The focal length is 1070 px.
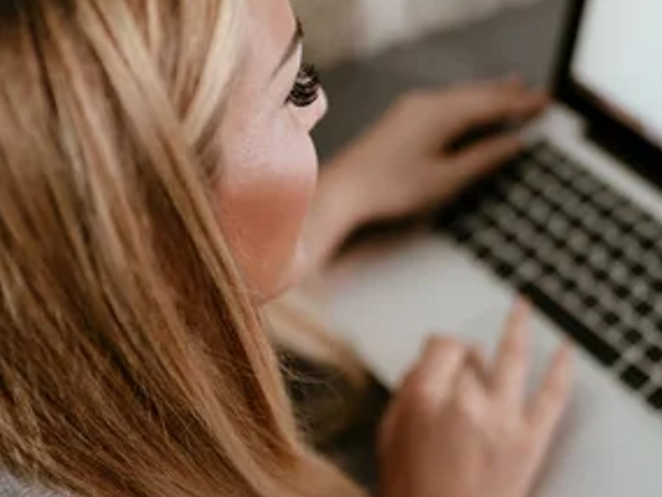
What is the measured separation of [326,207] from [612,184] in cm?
21

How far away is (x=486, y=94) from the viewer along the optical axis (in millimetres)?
813

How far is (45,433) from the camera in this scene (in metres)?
0.45

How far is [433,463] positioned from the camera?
25.0 inches

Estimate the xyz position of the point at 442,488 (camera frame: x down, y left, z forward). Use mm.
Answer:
(141, -65, 624)

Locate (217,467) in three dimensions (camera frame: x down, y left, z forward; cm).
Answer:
(10, 5, 51)

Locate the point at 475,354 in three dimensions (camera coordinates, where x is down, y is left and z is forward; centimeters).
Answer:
(7, -9, 68)

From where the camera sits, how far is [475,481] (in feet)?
2.03

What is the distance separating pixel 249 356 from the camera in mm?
478

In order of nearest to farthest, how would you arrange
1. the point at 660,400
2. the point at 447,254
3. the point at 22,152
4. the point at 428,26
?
the point at 22,152, the point at 660,400, the point at 447,254, the point at 428,26

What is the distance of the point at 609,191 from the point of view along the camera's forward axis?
755 mm

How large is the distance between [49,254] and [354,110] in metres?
0.51

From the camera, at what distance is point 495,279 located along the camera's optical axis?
0.73 metres

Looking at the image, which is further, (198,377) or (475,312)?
(475,312)

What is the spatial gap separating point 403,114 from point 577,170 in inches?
5.4

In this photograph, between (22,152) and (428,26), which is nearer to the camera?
(22,152)

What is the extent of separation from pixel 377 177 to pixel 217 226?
1.16 ft

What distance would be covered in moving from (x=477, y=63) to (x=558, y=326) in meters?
0.30

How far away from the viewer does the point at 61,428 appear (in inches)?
17.9

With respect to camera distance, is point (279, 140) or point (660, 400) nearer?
point (279, 140)

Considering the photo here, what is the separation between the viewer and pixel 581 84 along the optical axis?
0.78 meters

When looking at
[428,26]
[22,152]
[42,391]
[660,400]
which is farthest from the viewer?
[428,26]

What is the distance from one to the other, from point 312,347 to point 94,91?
0.36 m
